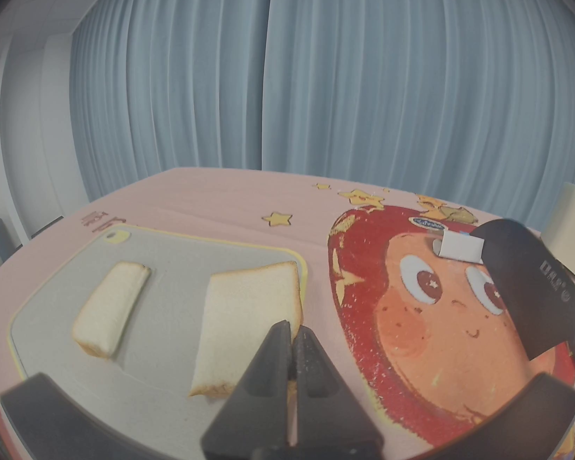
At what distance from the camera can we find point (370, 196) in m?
0.301

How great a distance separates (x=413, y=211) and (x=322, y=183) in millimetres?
174

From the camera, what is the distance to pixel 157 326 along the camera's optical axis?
8.7 cm

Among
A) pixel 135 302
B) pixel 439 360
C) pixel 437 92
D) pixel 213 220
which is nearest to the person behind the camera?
pixel 439 360

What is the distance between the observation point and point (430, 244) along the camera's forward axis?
17.9 centimetres

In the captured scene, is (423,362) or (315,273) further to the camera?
(315,273)

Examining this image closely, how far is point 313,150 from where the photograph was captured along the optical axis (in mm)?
780

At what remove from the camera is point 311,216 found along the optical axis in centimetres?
22.6

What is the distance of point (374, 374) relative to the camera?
0.075 m

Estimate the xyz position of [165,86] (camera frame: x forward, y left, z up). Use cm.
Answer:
(81.8, 76.2, 89.0)

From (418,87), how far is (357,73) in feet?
0.815

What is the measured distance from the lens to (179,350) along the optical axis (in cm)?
7.9

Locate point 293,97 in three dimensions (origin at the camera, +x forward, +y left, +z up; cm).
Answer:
(69.2, -2.0, 57.9)

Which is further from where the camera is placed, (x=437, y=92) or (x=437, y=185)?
(x=437, y=185)

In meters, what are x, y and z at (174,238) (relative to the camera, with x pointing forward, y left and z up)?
(0.167, 0.114, -0.008)

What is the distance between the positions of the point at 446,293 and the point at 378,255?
0.071 m

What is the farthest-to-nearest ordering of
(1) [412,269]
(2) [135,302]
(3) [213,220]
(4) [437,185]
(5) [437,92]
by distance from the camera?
(4) [437,185], (5) [437,92], (3) [213,220], (1) [412,269], (2) [135,302]

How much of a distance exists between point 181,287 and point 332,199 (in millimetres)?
237

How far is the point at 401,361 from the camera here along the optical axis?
0.078 meters

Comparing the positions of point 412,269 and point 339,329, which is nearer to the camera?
point 339,329

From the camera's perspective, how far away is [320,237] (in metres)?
0.188

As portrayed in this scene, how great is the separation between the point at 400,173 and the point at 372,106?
30.5 cm

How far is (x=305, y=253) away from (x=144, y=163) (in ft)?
5.202
